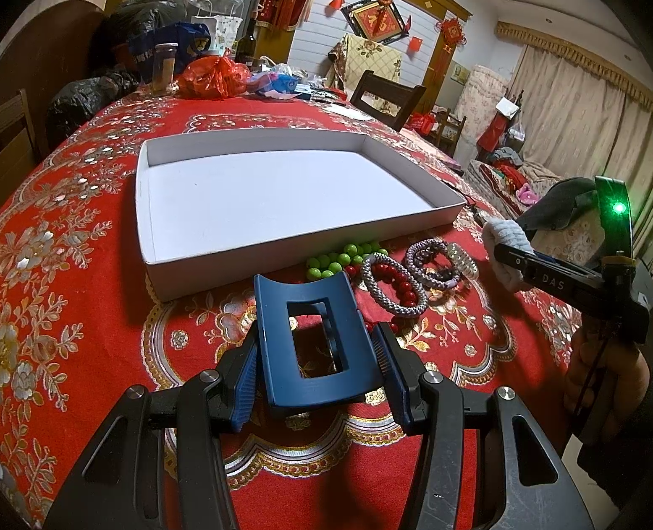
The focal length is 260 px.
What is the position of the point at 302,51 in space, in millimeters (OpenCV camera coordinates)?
(-231, -2292, 2060)

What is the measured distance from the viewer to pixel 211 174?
0.804ft

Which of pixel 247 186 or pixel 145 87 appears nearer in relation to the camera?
pixel 247 186

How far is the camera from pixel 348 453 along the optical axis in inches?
4.01

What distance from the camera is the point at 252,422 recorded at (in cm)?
10.3

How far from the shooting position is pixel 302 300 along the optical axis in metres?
0.123

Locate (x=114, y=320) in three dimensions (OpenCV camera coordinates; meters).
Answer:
(-0.126, 0.033, 0.113)

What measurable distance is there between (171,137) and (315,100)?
2.260ft

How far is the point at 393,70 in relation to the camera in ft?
7.773

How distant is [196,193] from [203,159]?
80 millimetres

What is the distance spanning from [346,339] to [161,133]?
1.382 ft

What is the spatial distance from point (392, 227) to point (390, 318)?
0.082 metres

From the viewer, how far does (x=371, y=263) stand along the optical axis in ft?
0.608

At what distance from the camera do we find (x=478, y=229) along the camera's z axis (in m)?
0.328

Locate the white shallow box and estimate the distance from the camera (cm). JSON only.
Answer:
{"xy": [163, 282], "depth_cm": 12.2}

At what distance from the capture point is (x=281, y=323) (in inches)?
4.35

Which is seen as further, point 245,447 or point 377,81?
point 377,81

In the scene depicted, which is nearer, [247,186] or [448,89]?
[247,186]
